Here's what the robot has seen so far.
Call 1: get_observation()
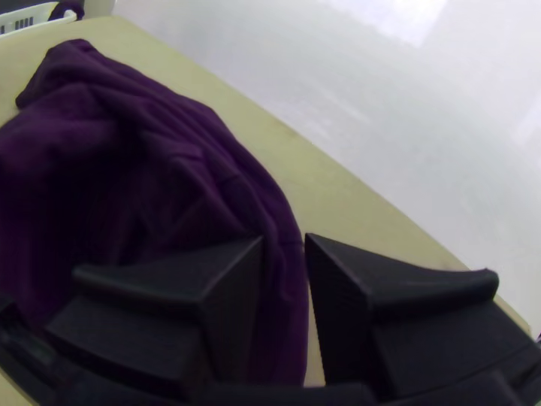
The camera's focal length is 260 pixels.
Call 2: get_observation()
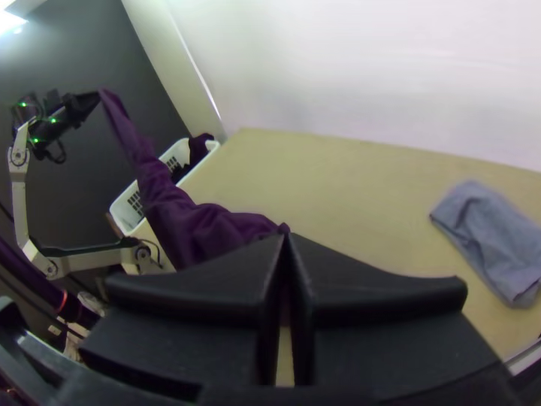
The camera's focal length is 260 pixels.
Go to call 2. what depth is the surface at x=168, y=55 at Roughly 51.4 inches
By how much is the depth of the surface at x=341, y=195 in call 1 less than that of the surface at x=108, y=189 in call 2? 49.5 inches
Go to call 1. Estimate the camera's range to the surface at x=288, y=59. Roughly 17.1 inches
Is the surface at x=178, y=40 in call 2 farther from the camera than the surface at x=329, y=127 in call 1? Yes
